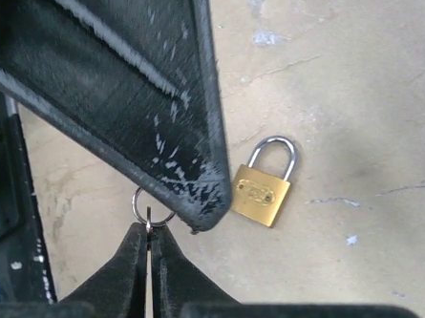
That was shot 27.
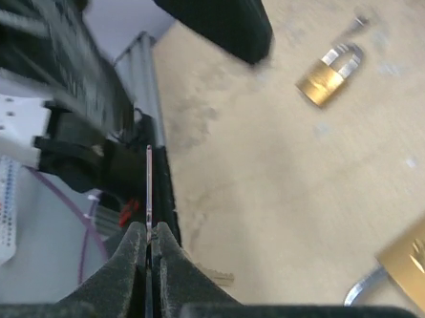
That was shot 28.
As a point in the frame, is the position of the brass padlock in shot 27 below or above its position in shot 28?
below
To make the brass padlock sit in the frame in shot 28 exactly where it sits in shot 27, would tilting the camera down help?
no
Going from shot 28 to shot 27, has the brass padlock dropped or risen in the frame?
dropped
